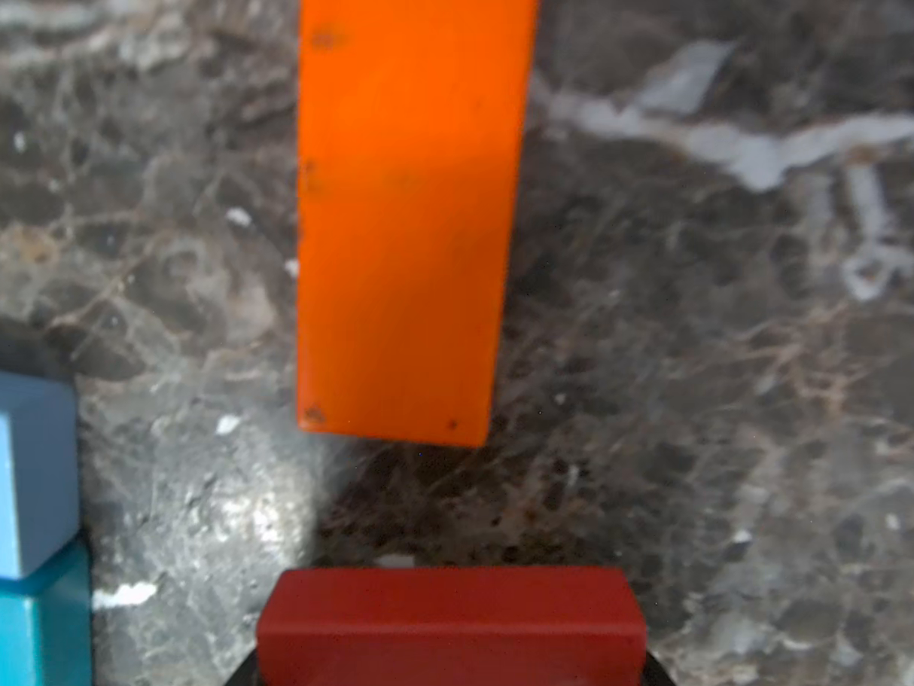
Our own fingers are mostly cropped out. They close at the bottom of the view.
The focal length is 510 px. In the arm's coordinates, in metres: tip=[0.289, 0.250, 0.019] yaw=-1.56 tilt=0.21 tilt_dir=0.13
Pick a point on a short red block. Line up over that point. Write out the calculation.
Short red block: at (476, 669)
Where the gripper would land: (449, 664)
Gap right in the image: about 0.004 m
Gap up in the image: about 0.012 m
Image right, in the arm's axes = (cos(yaw), sin(yaw)) = (cos(-1.56), sin(-1.56)) = (0.011, -1.000)
Image up, in the arm's axes = (-sin(yaw), cos(yaw)) = (1.000, 0.011)
Move = gap right * image right + gap up * image up = 0.004 * (0.011, -1.000) + 0.012 * (1.000, 0.011) = (0.012, -0.004) m
Target = tip + move = (0.289, 0.250) + (0.012, -0.004) = (0.301, 0.246) m
Distance to move = sqrt(0.012^2 + (-0.004)^2) = 0.013 m
Lined up before the move (within 0.02 m)? 0.013 < 0.02, so yes
